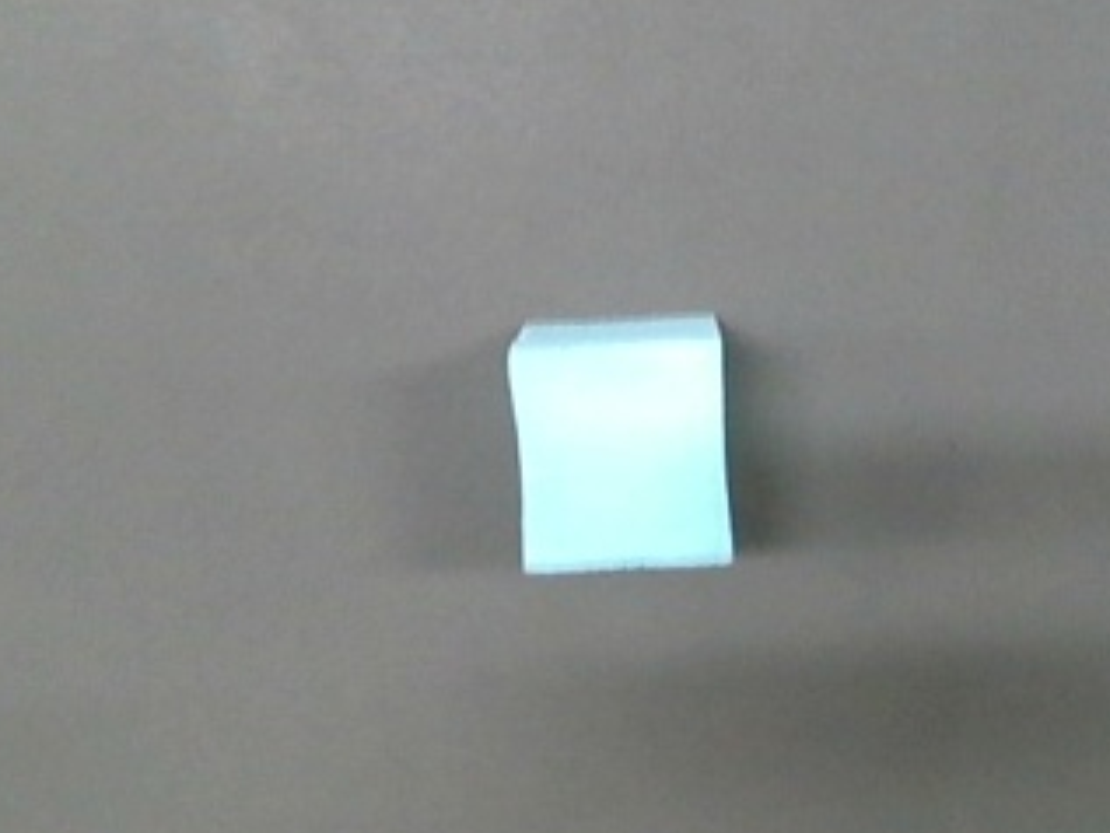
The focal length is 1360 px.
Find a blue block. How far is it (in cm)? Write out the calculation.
Pixel: (618, 400)
Endpoints: (520, 451), (723, 438)
Apparent span = sqrt((723 - 520)^2 + (451 - 438)^2) = 203 px
True span ≈ 5.3 cm
Distance = focal length * true span / apparent span = 1360 * 5.3 / 203 = 35.5 cm
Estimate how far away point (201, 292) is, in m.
0.409
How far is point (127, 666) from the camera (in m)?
0.432
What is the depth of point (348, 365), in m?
0.412
